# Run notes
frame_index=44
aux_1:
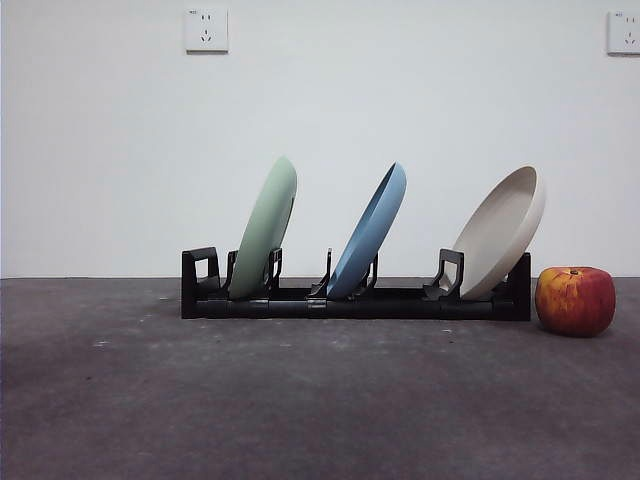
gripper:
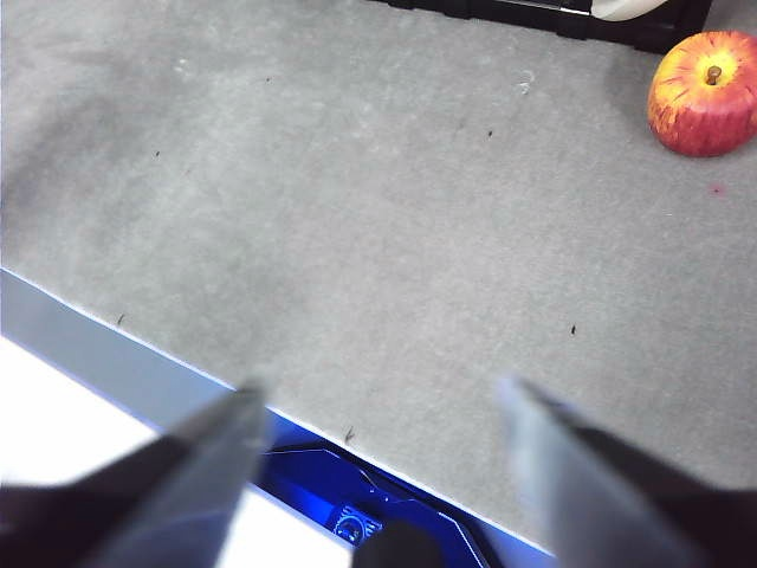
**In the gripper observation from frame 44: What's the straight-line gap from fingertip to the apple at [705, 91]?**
~315 mm

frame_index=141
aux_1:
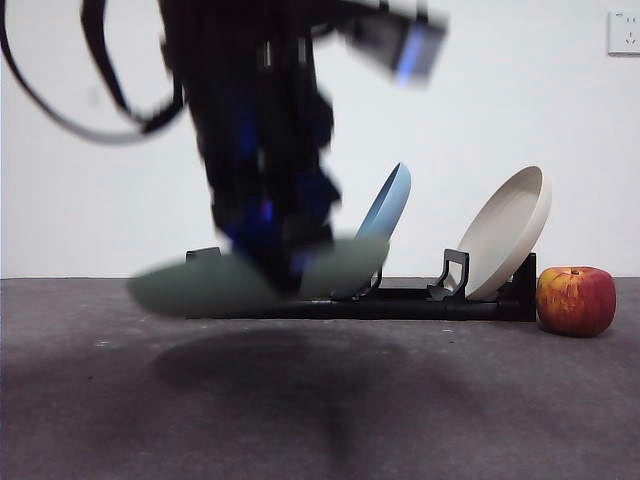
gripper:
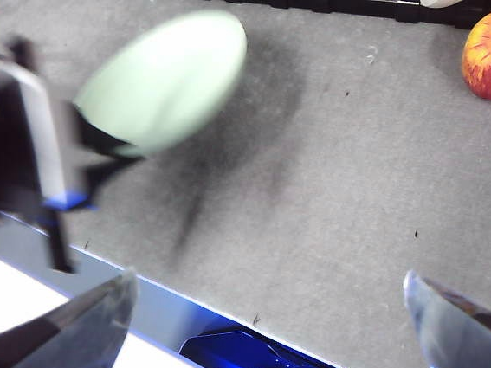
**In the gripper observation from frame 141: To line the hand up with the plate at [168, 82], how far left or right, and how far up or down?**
121 mm left, 42 mm up

